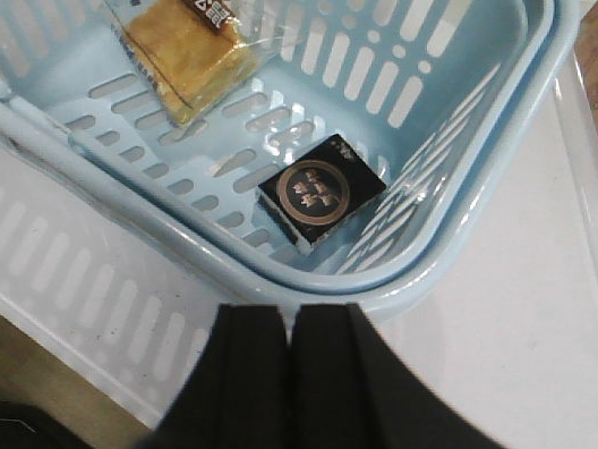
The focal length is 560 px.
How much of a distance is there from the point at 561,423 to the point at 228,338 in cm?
34.6

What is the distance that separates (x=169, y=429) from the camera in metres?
0.08

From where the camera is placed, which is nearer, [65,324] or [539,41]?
[539,41]

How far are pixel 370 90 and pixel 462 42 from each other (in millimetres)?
86

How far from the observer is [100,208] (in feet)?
0.68

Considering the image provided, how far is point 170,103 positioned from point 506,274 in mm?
266

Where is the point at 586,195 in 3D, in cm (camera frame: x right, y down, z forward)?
(22.1, -2.3, 44.2)

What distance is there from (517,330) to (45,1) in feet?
1.28

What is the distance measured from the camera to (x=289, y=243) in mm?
385

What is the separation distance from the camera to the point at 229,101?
424 millimetres

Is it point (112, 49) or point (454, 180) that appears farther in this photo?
point (112, 49)

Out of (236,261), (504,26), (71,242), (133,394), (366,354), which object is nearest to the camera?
(366,354)

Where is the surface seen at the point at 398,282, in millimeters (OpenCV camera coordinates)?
(34, 20, 194)

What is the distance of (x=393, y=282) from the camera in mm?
194

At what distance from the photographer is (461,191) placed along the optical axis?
21.3 centimetres

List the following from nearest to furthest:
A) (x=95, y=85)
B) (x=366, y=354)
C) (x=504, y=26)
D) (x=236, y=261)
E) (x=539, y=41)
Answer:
(x=366, y=354) → (x=236, y=261) → (x=539, y=41) → (x=504, y=26) → (x=95, y=85)

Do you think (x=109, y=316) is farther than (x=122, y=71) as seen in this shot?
No

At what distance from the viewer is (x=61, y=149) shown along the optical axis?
0.21 meters

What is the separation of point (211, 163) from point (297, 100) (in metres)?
0.09

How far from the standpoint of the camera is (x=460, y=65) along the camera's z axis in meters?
0.33

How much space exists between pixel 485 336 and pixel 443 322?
29mm

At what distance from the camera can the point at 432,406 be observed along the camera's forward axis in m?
0.08

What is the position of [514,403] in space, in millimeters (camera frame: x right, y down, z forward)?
(139, 115, 376)
